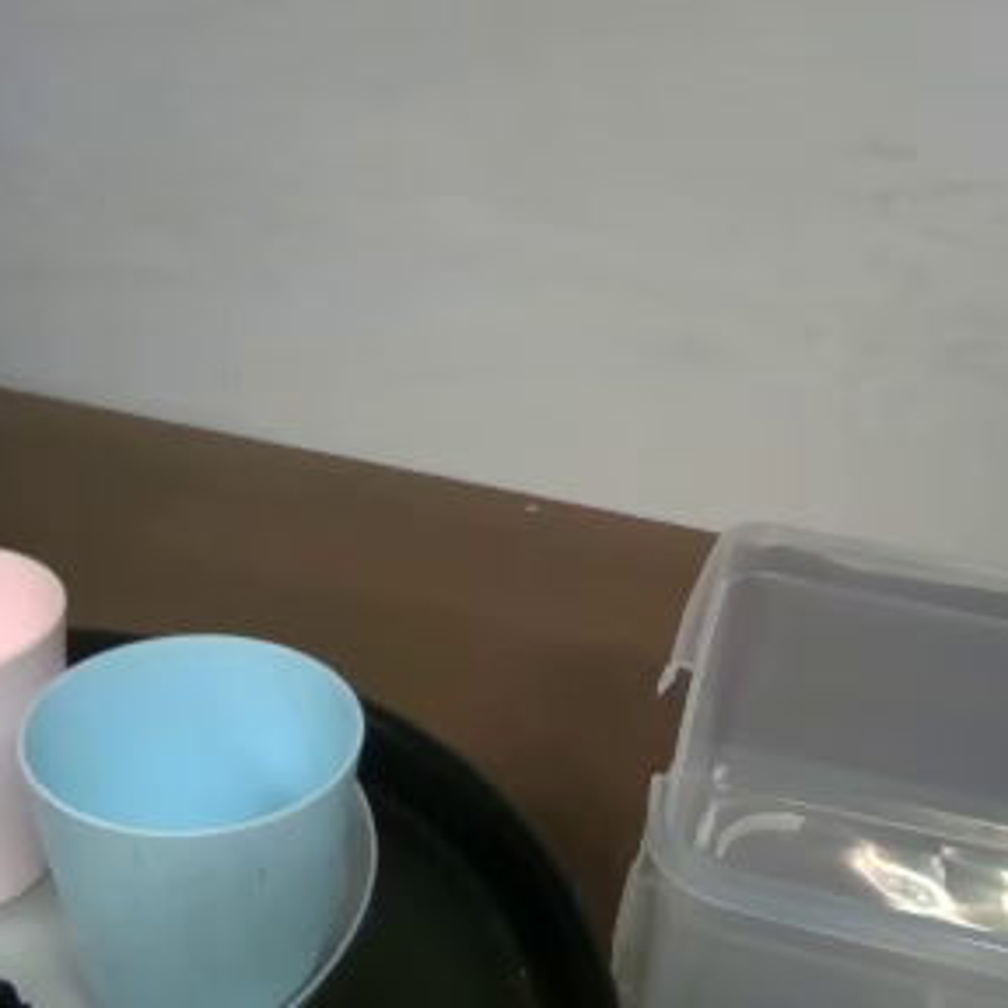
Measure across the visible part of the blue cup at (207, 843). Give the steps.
Actual span ≈ 6.3 cm
Opposite edges: (43, 843), (348, 843)
Apparent span = 348 - 43 = 305 px
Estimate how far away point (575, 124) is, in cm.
56.2
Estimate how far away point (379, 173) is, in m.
0.59
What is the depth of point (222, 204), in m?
0.62
